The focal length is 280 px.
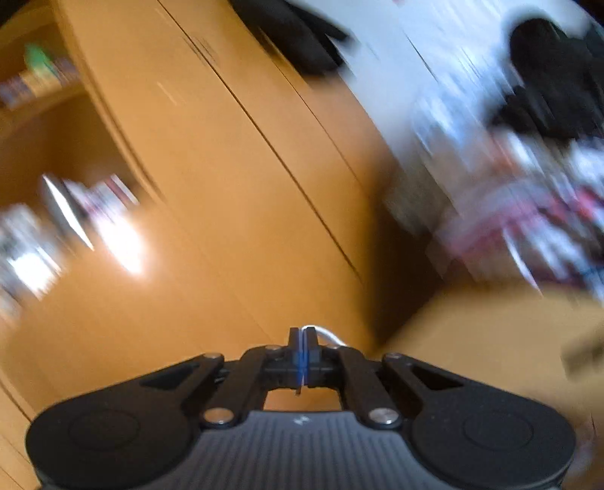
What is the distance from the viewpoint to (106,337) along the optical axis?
0.549 meters

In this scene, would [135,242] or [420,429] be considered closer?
[420,429]

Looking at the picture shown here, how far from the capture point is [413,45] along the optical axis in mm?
1310

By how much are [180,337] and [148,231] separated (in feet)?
0.862

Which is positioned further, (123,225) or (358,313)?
(358,313)

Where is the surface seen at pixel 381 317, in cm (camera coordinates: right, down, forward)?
(29.5, 19.4, 100.3)

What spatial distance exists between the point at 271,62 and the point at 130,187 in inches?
35.03

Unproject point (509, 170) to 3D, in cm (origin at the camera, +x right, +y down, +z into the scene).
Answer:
(41.5, -19.1, 42.9)

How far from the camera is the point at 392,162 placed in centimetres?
163.0

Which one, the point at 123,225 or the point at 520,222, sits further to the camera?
the point at 123,225

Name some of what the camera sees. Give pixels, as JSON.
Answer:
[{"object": "thin white lace", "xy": [327, 334]}]

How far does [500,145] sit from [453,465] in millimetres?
586

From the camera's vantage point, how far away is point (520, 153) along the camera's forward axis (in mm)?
386

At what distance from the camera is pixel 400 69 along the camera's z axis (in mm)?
1453

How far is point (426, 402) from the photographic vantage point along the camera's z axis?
6.7 cm

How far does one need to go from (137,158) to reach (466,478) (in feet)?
2.468

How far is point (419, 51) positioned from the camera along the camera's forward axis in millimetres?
1317

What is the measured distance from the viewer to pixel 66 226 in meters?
0.553
